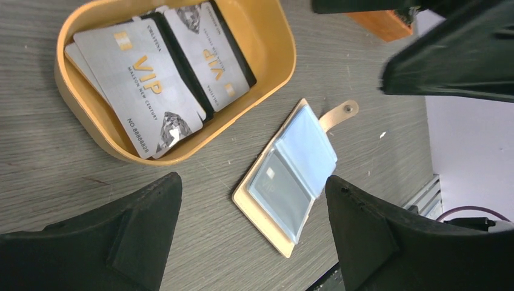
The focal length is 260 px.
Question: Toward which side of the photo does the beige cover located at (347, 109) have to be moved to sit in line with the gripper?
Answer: left

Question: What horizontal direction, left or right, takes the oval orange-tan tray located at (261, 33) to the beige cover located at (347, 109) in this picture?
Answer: right

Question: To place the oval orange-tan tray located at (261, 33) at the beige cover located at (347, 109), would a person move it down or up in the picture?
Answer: down

